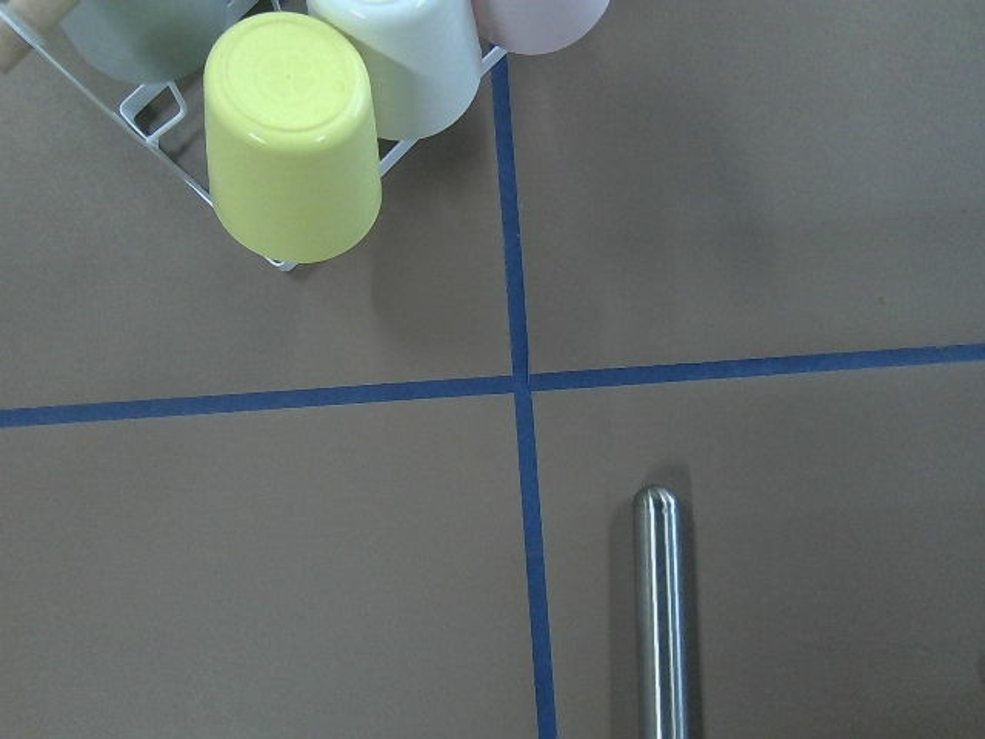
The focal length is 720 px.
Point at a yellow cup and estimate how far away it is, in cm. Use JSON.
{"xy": [293, 153], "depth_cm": 25.3}
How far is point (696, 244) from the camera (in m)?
0.404
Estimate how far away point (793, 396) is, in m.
0.396
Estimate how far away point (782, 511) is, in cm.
39.0
